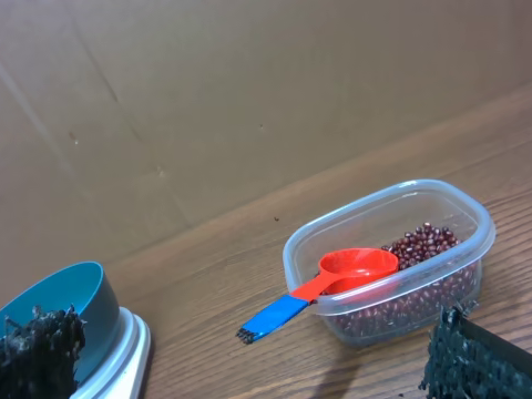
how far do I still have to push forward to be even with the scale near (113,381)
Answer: ~16.6 centimetres
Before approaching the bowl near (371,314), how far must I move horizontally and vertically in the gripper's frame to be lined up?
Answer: right: 8.0 centimetres, down: 11.3 centimetres
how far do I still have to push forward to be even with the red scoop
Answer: ~19.1 centimetres
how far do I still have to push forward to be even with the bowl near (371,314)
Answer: ~13.0 centimetres
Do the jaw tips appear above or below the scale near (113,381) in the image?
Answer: above
